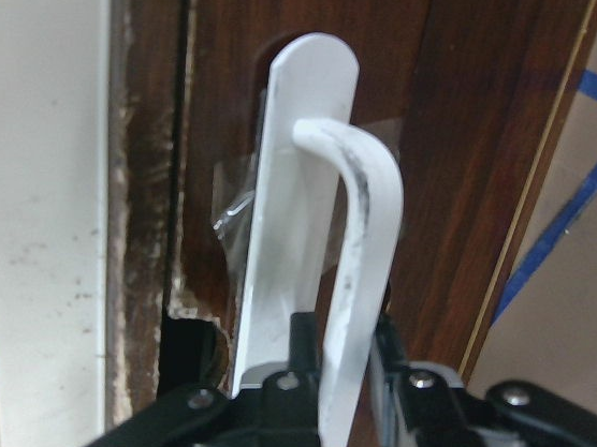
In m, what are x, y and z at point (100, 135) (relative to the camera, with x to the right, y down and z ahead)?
(-0.044, -0.020, 0.113)

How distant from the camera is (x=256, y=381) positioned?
14.9 centimetres

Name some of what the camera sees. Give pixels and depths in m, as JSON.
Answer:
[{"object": "white bar", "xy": [357, 240], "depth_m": 0.116}]

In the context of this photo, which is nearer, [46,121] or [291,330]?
[46,121]

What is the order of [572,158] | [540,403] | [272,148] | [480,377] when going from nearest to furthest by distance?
[540,403] → [272,148] → [572,158] → [480,377]

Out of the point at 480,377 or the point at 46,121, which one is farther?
the point at 480,377

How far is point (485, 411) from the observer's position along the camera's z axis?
0.107 m

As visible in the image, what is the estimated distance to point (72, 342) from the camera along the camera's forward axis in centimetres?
13.3

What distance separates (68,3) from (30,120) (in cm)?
2.5

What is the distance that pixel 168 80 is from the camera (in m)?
0.110

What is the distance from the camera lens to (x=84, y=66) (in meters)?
0.105

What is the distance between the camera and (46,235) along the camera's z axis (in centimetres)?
11.7

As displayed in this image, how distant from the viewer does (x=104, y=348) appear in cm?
14.0

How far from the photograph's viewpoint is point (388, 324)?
0.464 feet

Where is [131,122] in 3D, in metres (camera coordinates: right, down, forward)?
(-0.036, -0.022, 0.110)

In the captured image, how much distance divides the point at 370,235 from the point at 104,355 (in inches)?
3.25

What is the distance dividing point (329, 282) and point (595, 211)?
5.61 inches

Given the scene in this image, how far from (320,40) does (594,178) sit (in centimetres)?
16.7
